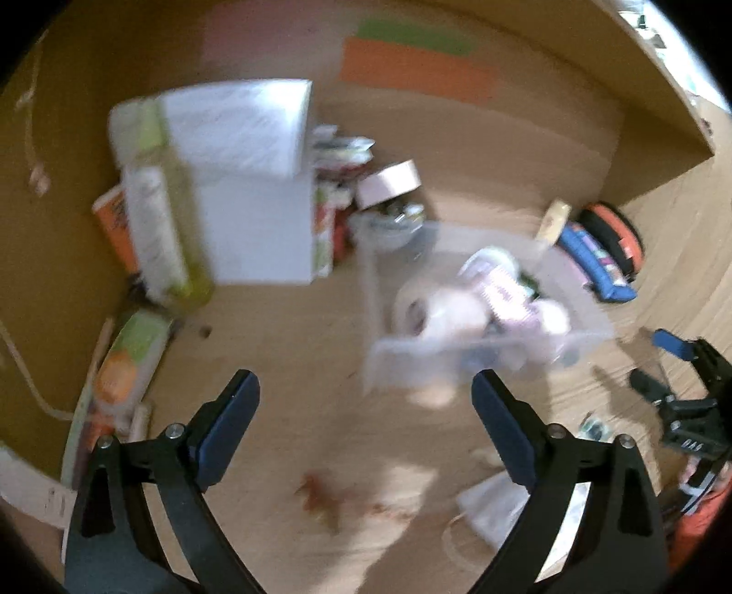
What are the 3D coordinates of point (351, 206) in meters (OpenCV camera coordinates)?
(-0.017, -0.102, 0.303)

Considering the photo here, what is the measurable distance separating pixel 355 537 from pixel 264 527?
0.06 meters

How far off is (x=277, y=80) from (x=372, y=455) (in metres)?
0.39

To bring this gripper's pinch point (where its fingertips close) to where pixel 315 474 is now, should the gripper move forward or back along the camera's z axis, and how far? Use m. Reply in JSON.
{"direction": "forward", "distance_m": 0.036}

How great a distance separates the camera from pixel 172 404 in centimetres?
18.2

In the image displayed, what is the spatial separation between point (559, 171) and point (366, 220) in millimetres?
358

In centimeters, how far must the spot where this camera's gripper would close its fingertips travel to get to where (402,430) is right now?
9.9

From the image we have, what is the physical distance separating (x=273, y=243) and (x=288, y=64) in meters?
0.21

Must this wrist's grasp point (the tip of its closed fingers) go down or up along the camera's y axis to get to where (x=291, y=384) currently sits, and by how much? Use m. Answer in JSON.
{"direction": "down", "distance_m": 0.035}

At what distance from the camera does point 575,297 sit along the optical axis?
0.26m

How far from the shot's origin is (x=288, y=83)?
5.25 inches

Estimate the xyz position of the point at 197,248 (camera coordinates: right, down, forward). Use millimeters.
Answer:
(-169, -49, 243)

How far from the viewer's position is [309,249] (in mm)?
277

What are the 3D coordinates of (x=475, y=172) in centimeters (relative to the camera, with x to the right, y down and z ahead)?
(15.4, -17.8, 35.2)

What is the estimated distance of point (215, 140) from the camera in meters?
0.16

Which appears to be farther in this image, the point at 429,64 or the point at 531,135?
the point at 531,135

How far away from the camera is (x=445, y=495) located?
0.531ft

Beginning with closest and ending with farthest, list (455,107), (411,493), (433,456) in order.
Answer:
(411,493) → (433,456) → (455,107)

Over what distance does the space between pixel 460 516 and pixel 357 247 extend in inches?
12.36

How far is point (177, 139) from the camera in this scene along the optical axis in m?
0.16

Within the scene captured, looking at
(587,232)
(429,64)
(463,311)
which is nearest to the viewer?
(463,311)

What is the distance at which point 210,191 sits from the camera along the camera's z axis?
0.22m

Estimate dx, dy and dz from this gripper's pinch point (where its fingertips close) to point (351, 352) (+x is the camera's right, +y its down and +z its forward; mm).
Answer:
(-14, 13, 116)

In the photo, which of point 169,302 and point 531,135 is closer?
point 169,302

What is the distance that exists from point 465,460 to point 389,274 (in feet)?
0.69

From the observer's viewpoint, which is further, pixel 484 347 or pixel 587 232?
pixel 587 232

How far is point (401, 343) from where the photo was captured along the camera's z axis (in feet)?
0.55
